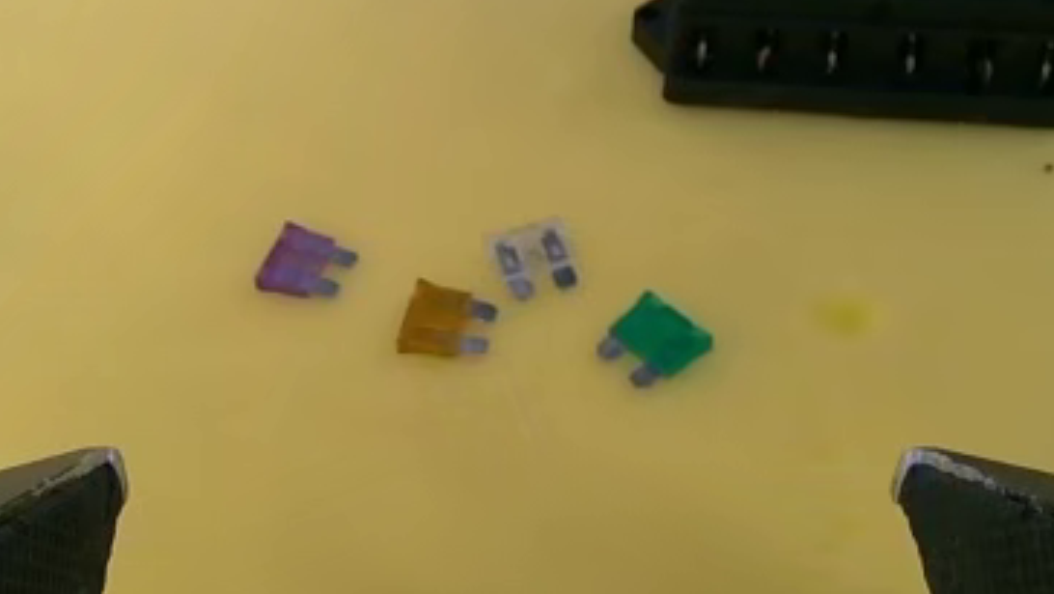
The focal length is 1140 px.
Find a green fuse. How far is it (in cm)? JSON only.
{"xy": [650, 331], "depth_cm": 23.1}
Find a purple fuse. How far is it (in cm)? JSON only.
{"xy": [302, 253], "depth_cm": 26.2}
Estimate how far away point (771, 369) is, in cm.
22.1
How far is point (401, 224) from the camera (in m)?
0.264
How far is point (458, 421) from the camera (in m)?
0.224
